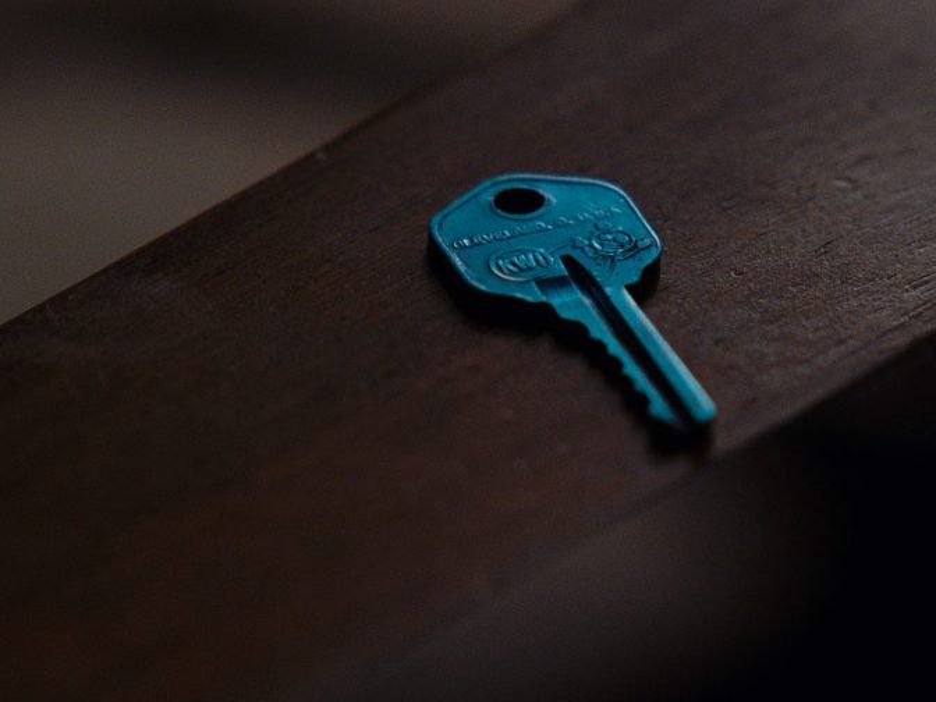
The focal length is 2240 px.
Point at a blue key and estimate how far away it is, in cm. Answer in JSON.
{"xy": [574, 272], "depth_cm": 32.5}
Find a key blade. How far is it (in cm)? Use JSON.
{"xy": [641, 351], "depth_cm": 31.3}
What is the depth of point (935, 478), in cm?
30.3
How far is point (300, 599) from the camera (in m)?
0.283
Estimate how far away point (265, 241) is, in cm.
33.4
